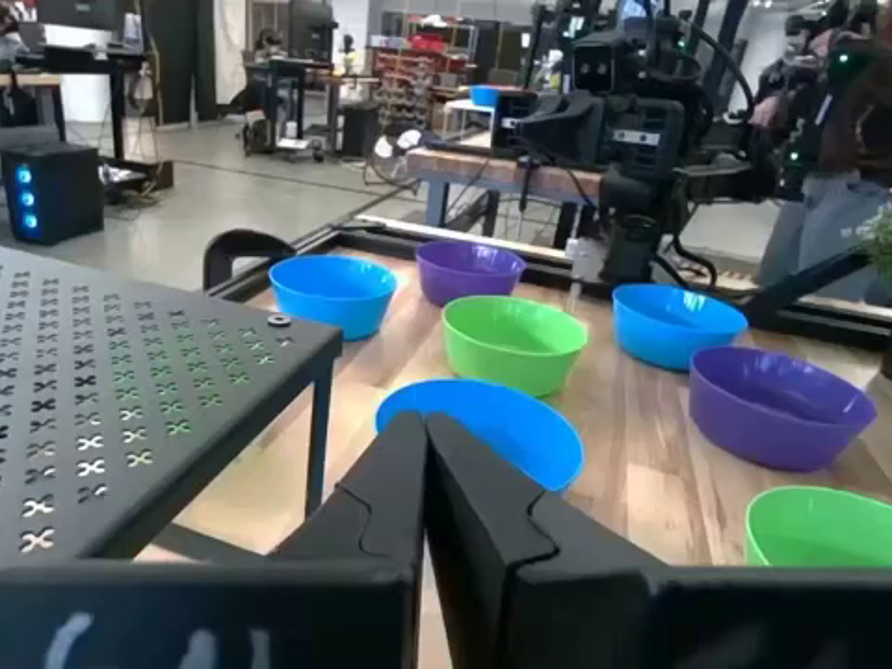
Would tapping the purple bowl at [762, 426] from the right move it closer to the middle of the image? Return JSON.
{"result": "yes"}
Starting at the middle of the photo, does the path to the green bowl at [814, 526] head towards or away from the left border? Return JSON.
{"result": "away from"}
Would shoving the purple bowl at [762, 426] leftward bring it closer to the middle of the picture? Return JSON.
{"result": "yes"}
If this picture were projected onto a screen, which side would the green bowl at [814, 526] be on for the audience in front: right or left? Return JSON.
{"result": "right"}
